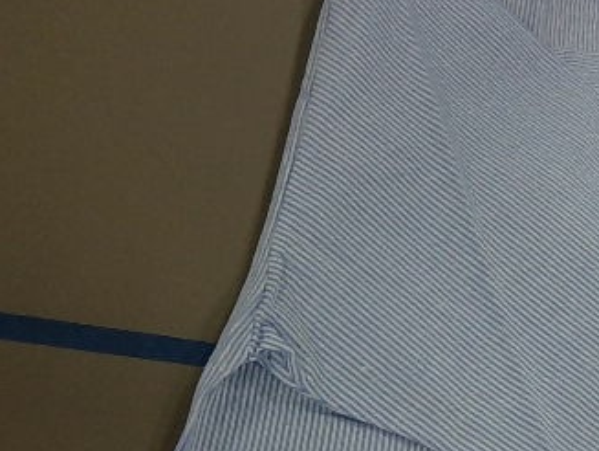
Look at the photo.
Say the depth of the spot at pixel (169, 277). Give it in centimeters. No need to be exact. 34 centimeters
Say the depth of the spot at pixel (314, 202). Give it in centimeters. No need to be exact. 36 centimeters
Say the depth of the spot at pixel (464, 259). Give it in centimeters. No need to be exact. 36 centimeters
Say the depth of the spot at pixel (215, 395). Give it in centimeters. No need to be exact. 32 centimeters
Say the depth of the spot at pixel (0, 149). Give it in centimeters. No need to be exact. 35 centimeters
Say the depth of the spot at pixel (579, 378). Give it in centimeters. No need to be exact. 34 centimeters
